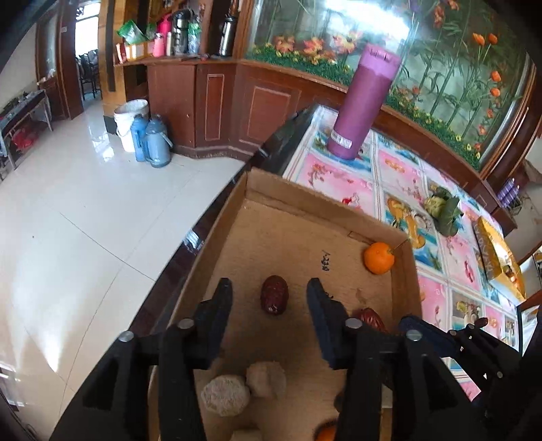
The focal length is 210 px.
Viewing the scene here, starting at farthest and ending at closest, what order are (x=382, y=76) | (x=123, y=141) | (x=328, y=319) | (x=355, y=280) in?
(x=123, y=141) > (x=382, y=76) > (x=355, y=280) > (x=328, y=319)

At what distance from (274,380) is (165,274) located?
131 mm

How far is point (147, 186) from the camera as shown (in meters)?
1.190

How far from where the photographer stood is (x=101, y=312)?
27.25 inches

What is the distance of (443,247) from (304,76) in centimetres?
106.2

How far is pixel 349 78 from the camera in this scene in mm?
878

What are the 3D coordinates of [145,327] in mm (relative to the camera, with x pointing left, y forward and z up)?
(106, 139, -84)

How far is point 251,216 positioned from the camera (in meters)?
0.210

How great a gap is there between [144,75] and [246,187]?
1905 mm

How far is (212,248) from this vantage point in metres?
0.157

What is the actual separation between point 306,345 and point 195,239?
14.3 cm

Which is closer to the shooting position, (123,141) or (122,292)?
(122,292)

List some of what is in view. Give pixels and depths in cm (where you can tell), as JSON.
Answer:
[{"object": "gold box", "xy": [495, 251]}, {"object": "orange", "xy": [378, 258], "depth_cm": 19.3}, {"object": "dark red date", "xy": [274, 294], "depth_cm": 15.0}, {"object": "shallow cardboard box", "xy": [298, 200], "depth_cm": 21.3}]

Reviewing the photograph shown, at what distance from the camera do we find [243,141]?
1.360 m

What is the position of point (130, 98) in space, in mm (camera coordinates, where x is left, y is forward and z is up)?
(1179, 1206, 1100)

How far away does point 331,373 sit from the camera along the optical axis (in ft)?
0.449

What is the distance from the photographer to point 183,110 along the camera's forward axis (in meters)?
1.105
